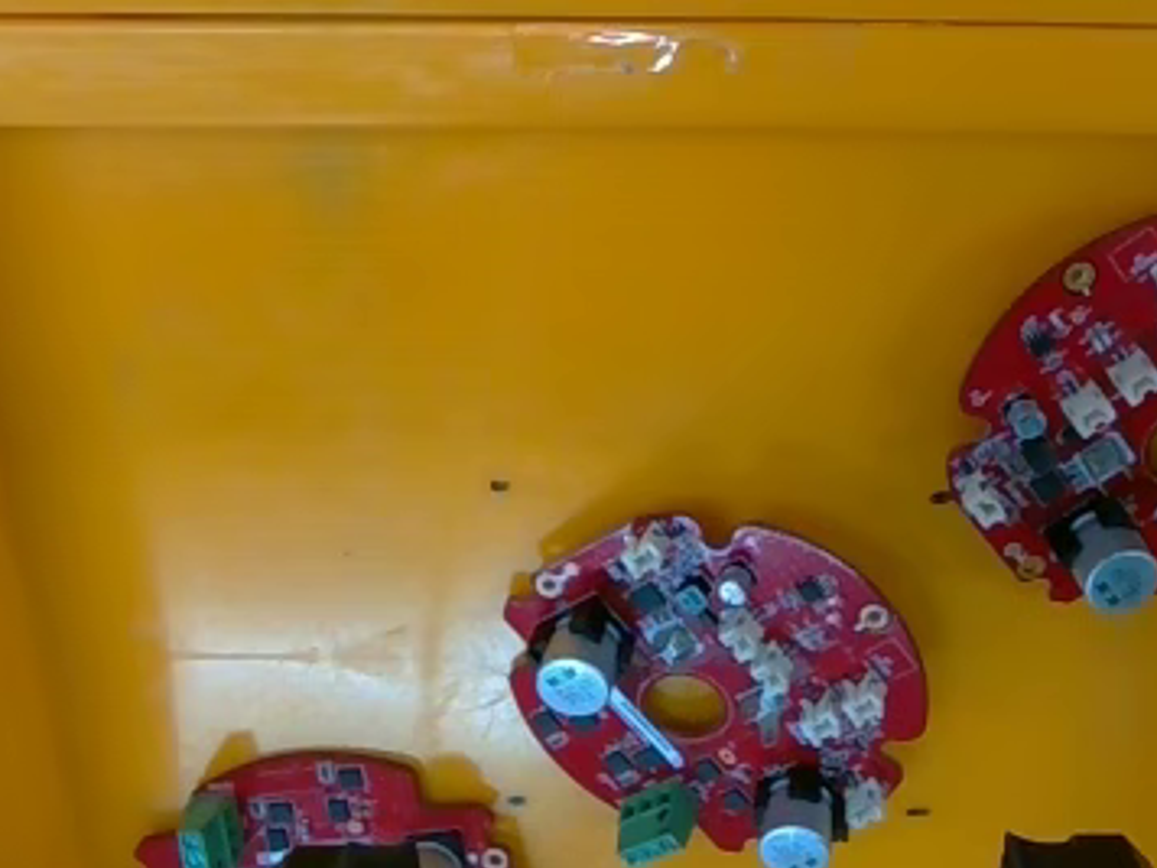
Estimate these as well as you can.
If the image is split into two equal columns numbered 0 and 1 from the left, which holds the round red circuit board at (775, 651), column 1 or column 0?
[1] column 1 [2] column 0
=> 1
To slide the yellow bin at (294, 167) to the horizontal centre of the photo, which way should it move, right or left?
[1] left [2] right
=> 2
